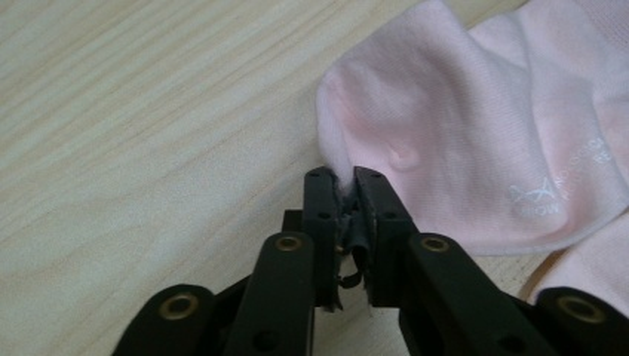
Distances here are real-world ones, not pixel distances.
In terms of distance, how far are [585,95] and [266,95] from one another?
11.2cm

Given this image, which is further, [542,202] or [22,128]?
[22,128]

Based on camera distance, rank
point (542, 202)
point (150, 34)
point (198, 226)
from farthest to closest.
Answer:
point (150, 34)
point (198, 226)
point (542, 202)

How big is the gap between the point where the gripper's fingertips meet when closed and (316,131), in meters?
0.027

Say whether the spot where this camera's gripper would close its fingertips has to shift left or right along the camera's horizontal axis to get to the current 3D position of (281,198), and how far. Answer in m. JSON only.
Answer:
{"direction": "left", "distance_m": 0.022}

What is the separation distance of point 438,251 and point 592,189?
3.15 inches

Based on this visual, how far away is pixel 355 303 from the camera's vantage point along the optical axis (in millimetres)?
107

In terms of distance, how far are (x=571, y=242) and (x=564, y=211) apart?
1.1 cm

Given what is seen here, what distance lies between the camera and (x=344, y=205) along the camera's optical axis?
9.2 cm

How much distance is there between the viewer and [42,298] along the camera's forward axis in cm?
10.6

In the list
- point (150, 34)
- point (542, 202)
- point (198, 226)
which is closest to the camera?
point (542, 202)

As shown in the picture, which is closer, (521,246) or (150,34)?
(521,246)

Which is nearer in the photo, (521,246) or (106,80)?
(521,246)

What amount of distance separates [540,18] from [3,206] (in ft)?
0.706

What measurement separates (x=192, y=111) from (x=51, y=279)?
2.95 inches

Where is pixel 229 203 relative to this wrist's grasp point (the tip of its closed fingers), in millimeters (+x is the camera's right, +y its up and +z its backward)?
(-40, -2, -2)

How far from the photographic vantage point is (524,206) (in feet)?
0.301

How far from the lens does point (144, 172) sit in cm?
11.8

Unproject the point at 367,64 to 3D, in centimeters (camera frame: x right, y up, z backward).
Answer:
(1.6, 3.4, -9.5)

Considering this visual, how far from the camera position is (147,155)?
0.392ft

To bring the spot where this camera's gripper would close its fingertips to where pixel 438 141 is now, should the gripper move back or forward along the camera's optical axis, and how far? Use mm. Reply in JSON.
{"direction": "back", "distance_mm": 19}

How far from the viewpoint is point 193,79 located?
12.8 centimetres

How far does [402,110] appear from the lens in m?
0.097

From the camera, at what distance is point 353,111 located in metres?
0.101

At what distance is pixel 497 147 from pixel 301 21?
0.093 meters

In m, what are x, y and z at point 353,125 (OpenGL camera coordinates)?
(0.012, 0.017, -0.102)

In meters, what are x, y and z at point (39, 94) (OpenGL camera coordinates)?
(-0.108, 0.033, -0.126)
